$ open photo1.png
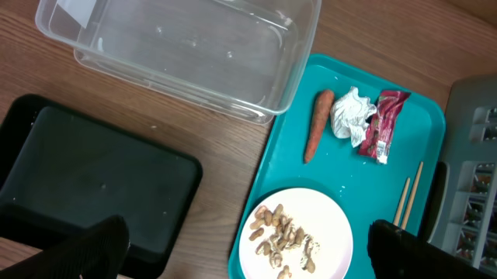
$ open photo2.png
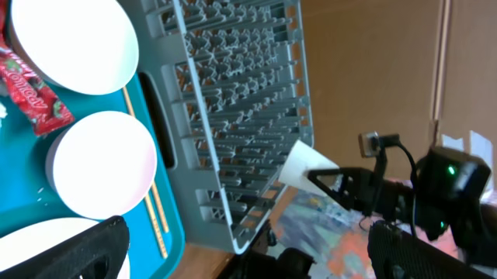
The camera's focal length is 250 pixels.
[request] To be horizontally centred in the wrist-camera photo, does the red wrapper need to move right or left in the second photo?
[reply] right
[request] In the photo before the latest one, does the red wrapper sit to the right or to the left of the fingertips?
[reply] right
